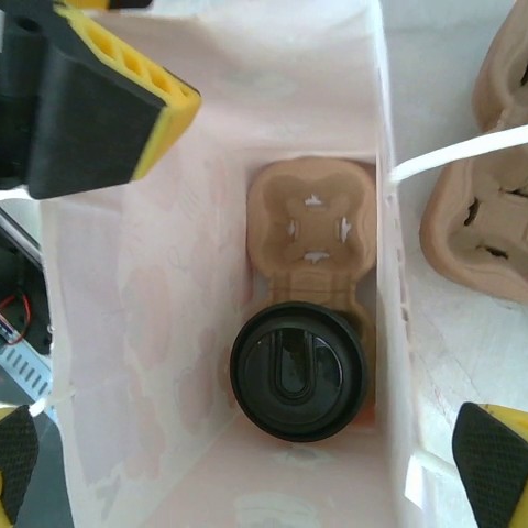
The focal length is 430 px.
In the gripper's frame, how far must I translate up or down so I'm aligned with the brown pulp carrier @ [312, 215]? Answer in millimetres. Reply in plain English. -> The up/down move of the end effector in its own frame that lines it up with the brown pulp carrier @ [312, 215] is 51 millimetres down.
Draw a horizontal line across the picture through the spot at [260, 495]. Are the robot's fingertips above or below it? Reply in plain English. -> In the picture, the robot's fingertips are above the spot at [260, 495].
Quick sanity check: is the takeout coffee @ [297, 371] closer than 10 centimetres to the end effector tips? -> no
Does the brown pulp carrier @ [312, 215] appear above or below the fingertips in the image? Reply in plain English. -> In the image, the brown pulp carrier @ [312, 215] is above the fingertips.
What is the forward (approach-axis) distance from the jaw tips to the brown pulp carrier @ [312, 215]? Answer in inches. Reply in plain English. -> The along-axis distance from the fingertips to the brown pulp carrier @ [312, 215] works out to 11.1 inches.
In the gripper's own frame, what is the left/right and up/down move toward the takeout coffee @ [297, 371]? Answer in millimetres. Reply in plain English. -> To center the takeout coffee @ [297, 371] on the tool axis, the gripper moves 35 millimetres to the right and 104 millimetres down.
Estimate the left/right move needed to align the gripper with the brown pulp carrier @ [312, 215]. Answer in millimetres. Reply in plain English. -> With respect to the gripper tips, the lateral displacement of the brown pulp carrier @ [312, 215] is 62 millimetres to the right.
